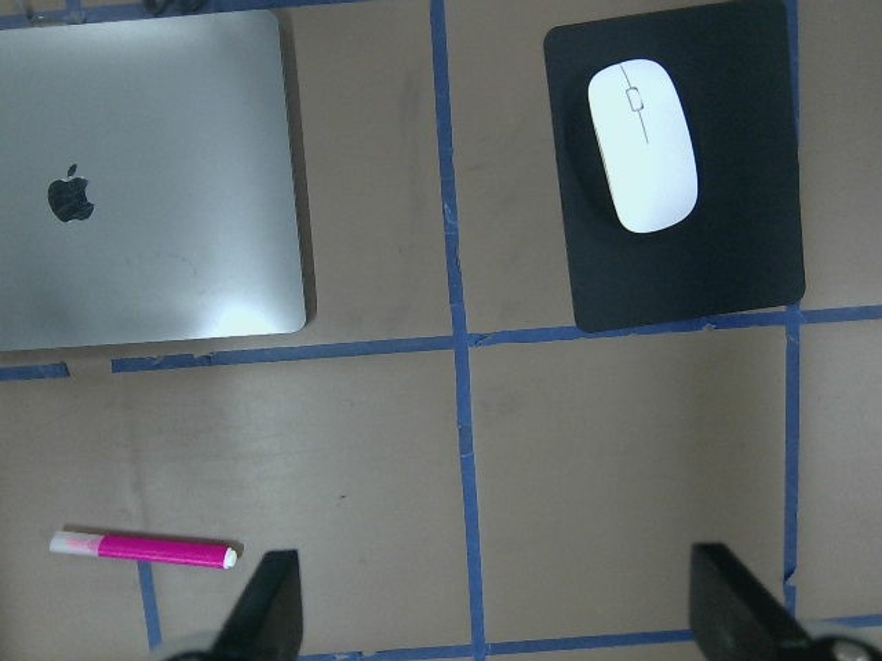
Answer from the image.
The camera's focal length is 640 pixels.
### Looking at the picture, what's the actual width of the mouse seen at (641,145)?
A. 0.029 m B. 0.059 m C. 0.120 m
B

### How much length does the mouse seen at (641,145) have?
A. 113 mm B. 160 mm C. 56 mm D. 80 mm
A

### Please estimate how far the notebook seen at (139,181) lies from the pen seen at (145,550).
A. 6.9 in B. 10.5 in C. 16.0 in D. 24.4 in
B

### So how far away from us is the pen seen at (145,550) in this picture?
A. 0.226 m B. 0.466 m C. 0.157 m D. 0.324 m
B

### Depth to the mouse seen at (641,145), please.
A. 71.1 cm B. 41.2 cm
B

